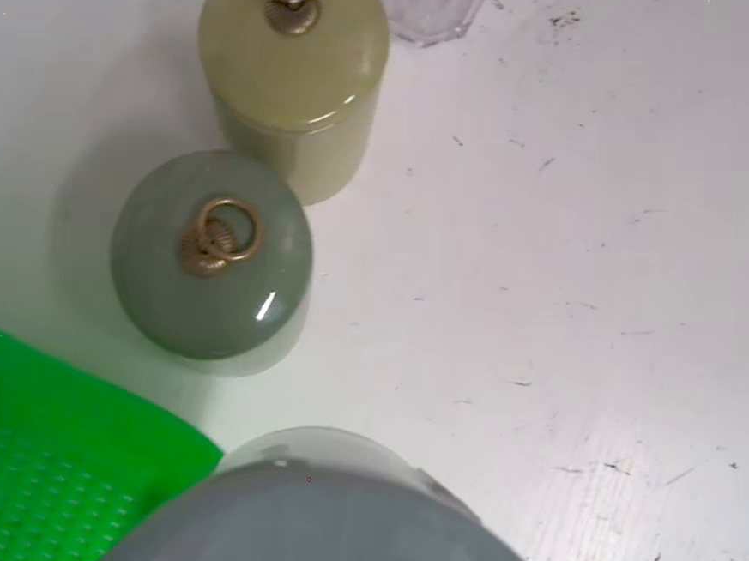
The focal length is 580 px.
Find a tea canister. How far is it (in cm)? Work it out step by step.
Position in the image: (293, 21)
Edges: (199, 50), (377, 91)
Span in pixels = sqrt((377 - 199)**2 + (91 - 50)**2) = 183 px
Physical span ~ 7.3 cm
Distance from the camera = focal length * physical span / span in pixels = 580 * 7.3 / 183 = 23.1 cm
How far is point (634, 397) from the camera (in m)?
0.303
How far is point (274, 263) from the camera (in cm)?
21.8
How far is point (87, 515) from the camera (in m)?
0.290
